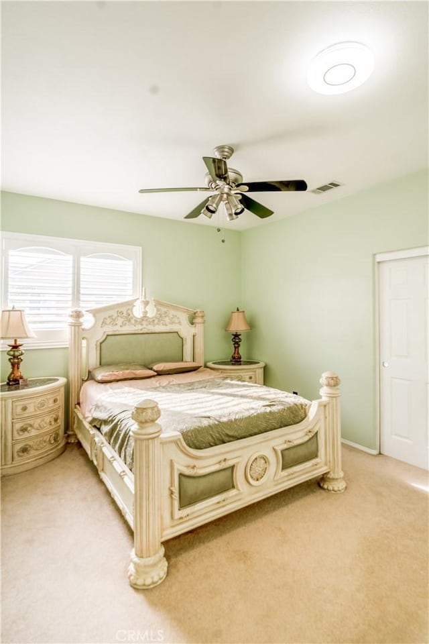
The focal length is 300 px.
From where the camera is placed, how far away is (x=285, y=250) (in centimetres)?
422

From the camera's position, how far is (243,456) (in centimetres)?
201

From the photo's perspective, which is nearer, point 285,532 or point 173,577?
point 173,577

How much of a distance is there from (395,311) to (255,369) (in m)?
1.94

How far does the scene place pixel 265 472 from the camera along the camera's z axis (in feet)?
6.95

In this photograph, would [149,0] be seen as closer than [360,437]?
Yes

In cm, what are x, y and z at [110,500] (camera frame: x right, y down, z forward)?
(-81, 140, 235)

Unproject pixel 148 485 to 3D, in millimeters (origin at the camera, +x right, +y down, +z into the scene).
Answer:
(-355, 878, 1617)

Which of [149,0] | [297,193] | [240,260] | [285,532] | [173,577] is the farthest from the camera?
[240,260]

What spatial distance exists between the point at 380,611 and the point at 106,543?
61.5 inches

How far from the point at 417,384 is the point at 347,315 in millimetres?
974

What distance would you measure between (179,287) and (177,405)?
227 cm

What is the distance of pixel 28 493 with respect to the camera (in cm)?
243

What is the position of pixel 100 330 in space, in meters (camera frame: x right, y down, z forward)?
(-1.38, 0.10, 3.62)

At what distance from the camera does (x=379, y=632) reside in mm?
1367

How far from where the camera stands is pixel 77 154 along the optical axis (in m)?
2.52

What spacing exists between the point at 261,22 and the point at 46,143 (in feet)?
5.98

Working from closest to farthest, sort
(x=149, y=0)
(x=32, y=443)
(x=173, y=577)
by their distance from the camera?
1. (x=149, y=0)
2. (x=173, y=577)
3. (x=32, y=443)

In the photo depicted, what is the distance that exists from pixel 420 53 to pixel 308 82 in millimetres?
549

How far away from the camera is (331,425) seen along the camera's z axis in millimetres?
2480

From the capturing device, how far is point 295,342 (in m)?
4.10

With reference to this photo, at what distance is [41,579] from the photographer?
164 centimetres
